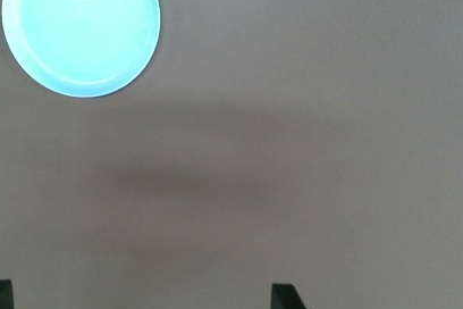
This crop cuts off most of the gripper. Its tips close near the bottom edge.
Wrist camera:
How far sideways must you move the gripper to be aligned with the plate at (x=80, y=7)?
Probably 9.9 centimetres to the left.
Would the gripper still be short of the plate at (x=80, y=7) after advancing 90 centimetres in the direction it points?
no
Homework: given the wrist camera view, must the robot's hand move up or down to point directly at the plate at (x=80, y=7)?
Should be up.
